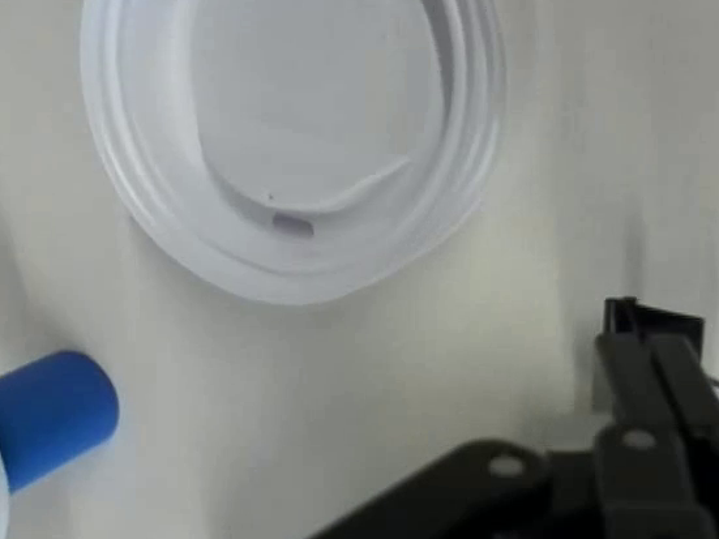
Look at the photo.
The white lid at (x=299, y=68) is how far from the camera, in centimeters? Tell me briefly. Seen from the camera, the white lid at (x=299, y=68) lies at a depth of 21 cm.
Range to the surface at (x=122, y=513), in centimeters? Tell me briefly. Seen from the camera, the surface at (x=122, y=513) lies at a depth of 29 cm.
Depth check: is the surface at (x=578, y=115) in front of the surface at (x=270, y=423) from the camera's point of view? yes
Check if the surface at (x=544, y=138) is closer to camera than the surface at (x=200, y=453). yes
